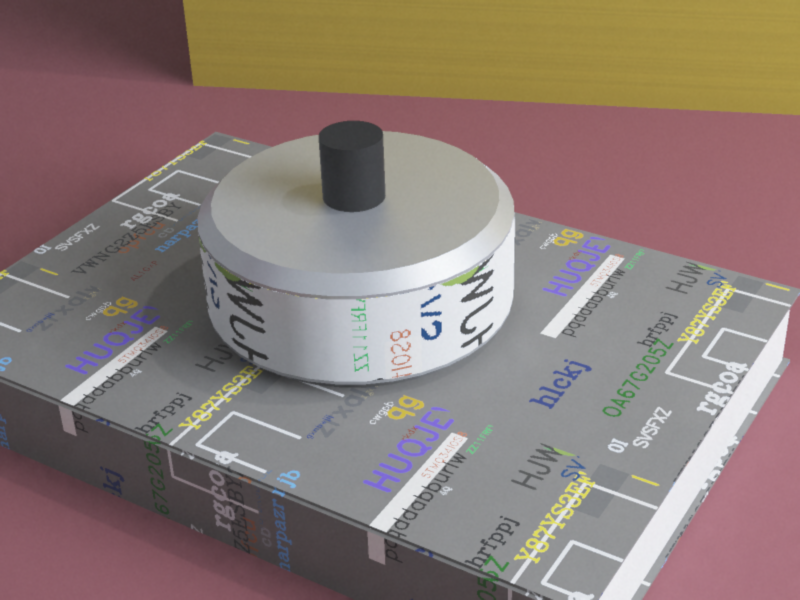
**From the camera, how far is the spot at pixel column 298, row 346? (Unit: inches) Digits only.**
13.7

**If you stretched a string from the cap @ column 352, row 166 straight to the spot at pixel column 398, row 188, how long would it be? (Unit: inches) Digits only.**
0.9

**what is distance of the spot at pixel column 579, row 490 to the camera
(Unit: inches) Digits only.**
12.6

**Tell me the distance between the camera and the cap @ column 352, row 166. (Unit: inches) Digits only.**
13.9

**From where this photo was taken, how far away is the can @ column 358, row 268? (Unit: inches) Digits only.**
13.3

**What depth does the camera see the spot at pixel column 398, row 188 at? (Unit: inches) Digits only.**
14.6

